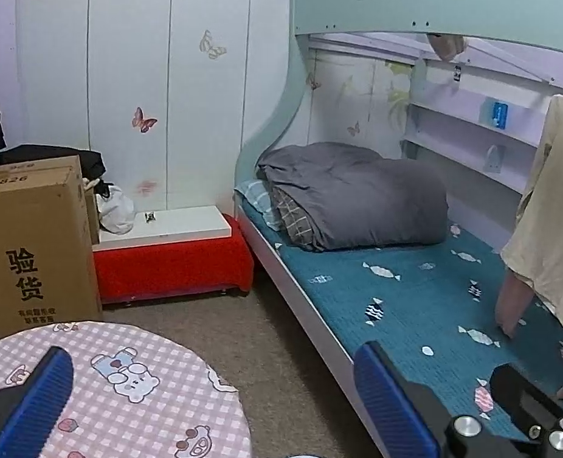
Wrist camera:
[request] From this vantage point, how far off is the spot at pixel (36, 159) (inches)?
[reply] approx. 53in
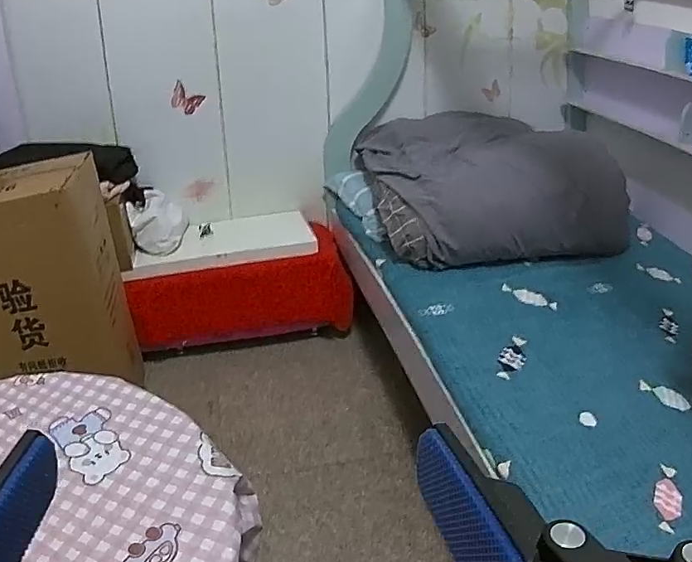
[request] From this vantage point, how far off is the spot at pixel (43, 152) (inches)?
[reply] approx. 57in
